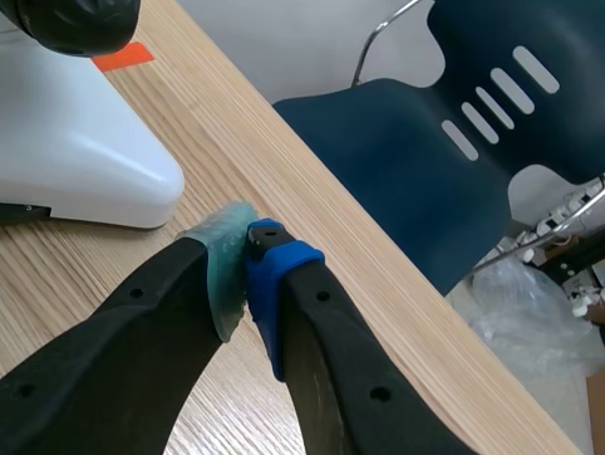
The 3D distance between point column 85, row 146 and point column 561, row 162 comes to 92.1 cm.
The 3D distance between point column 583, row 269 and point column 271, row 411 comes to 157.0 cm.
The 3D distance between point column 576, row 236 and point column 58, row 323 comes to 165.8 cm.
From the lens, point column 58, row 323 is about 24.0 cm away.
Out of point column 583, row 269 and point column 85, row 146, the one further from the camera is point column 583, row 269.
